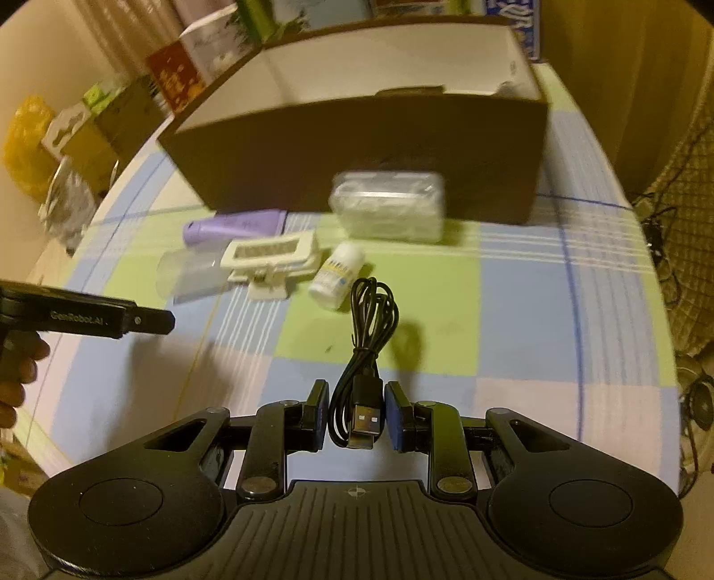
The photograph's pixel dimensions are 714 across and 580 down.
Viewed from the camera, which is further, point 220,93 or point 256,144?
point 220,93

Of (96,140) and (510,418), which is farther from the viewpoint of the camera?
(96,140)

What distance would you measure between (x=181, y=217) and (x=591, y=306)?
453 mm

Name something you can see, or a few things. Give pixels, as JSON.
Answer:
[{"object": "black USB cable", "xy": [367, 338]}]

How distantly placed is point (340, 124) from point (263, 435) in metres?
0.212

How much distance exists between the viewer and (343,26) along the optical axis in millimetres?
316

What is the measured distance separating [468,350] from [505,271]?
2.84 inches

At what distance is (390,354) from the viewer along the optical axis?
0.230 metres

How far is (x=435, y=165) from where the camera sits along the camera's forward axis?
0.737 feet

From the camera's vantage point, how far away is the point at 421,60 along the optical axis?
0.339m

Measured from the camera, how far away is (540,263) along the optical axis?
23.4cm

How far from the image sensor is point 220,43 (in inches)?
16.72

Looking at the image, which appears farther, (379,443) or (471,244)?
(471,244)

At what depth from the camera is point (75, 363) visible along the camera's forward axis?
0.305m

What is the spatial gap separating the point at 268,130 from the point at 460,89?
29.4 cm

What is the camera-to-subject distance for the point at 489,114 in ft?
0.568

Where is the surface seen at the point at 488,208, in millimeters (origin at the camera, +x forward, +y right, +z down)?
(249, 109, -82)

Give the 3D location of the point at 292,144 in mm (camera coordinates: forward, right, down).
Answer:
(240, -50, -130)
